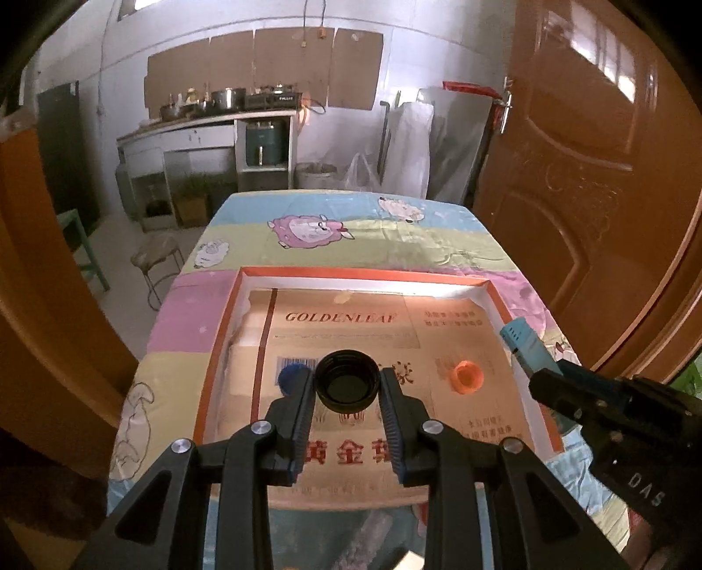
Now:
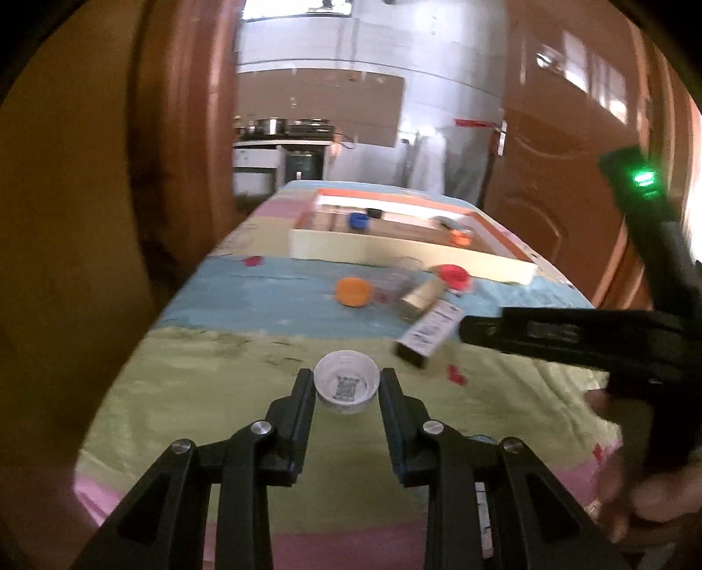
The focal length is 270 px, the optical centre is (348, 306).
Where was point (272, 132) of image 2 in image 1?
[229, 105]
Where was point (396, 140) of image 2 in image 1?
[374, 103]
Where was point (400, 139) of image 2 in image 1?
[379, 101]
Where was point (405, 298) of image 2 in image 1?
out of view
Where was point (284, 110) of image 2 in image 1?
[244, 77]
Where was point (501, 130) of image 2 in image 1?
[506, 104]
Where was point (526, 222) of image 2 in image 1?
[533, 226]
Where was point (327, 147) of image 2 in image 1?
[292, 117]
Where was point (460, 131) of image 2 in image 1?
[449, 95]
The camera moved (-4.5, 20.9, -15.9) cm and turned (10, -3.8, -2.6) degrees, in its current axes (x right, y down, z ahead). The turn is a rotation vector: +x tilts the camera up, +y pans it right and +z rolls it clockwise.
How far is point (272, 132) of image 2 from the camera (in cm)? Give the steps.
In image 1: (229, 105)
Lens distortion: too large to triangulate
Depth ≈ 151.0 cm
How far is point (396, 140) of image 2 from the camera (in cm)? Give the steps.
In image 1: (374, 103)
Lens distortion: too large to triangulate
Depth ≈ 189.9 cm
